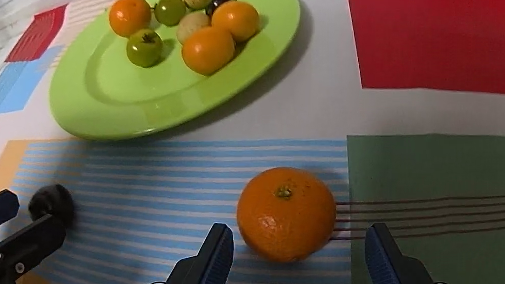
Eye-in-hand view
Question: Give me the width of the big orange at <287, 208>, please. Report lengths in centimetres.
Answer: about 4.0 centimetres

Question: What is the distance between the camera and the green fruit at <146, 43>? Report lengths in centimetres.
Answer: about 20.1 centimetres

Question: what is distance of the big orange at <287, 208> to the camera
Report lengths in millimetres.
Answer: about 116 millimetres

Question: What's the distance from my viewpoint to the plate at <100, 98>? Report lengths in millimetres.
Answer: about 198 millimetres

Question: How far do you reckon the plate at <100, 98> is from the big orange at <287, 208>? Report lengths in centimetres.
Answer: about 17.5 centimetres

